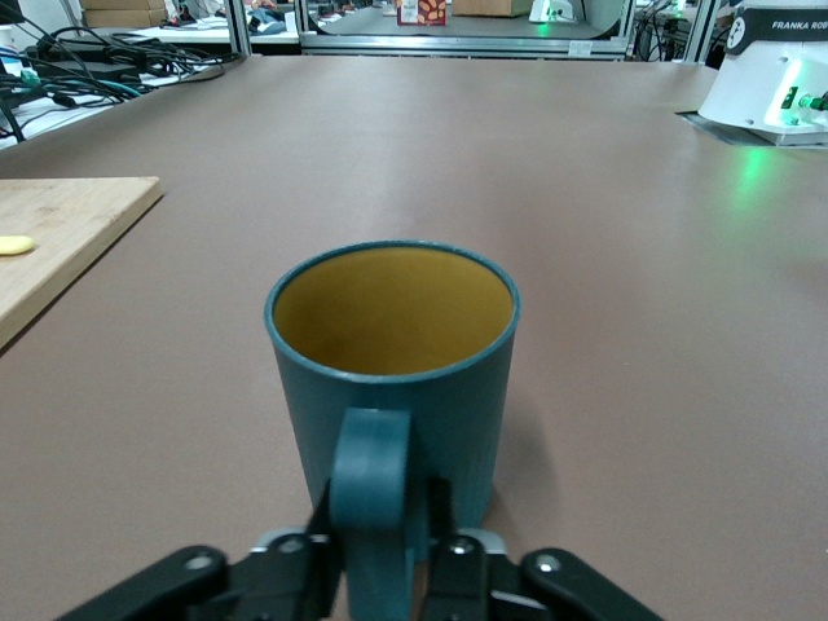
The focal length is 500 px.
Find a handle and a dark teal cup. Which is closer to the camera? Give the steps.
Handle: at (369, 472), depth ≈ 11.8 cm
Dark teal cup: at (392, 333), depth ≈ 19.7 cm
Compare the depths: 11.8 < 19.7
Closer: handle
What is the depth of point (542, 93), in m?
0.92
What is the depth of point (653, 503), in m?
0.20
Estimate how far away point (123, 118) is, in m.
0.75
